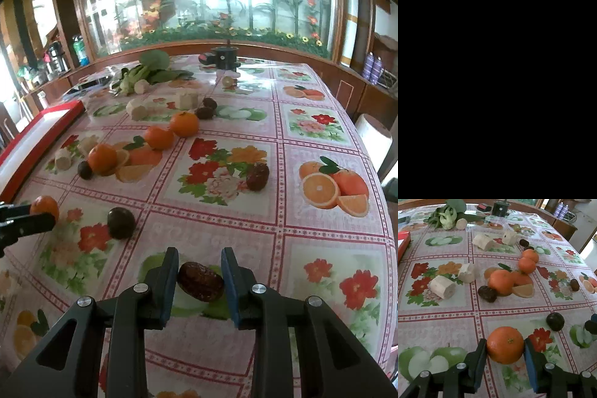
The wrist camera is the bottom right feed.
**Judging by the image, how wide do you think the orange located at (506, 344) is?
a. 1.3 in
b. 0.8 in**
a.

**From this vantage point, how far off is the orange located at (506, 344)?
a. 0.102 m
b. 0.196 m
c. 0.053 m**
a.

